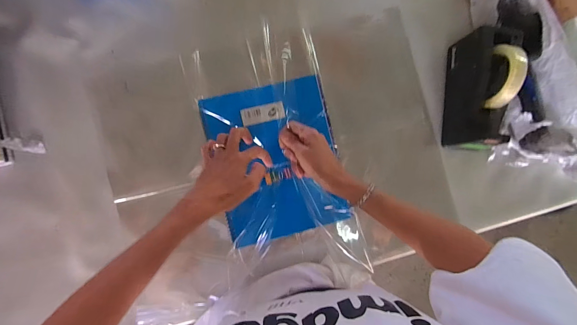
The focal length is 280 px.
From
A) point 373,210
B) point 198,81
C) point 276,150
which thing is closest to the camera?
point 373,210

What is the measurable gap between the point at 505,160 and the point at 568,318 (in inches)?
16.04

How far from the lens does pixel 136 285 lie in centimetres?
31.3

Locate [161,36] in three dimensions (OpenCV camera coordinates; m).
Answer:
(-0.229, -0.226, 0.507)

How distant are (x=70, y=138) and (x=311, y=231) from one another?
0.46m

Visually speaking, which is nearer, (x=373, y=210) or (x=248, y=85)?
(x=373, y=210)

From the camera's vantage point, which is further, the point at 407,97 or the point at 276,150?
the point at 407,97

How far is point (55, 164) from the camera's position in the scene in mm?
486

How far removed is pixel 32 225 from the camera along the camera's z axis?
1.575 feet

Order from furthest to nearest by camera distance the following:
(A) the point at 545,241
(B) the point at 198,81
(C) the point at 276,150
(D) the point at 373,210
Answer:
(A) the point at 545,241
(B) the point at 198,81
(C) the point at 276,150
(D) the point at 373,210

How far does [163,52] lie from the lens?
507 millimetres

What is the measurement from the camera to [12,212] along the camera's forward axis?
47.9cm

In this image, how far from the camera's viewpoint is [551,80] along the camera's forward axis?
0.52 m

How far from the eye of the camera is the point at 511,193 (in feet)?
1.83

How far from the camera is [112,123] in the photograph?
1.615 feet

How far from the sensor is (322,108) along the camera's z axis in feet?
1.57

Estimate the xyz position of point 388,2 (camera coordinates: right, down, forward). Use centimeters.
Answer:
(19.1, -30.5, 53.7)

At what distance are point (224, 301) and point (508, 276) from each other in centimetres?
38.2

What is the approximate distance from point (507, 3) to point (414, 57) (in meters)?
0.18

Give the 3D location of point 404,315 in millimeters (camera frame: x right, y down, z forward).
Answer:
(108, 142, 262)

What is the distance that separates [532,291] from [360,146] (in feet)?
1.07

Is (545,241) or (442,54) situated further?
(545,241)

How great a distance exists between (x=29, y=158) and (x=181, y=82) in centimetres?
28.7
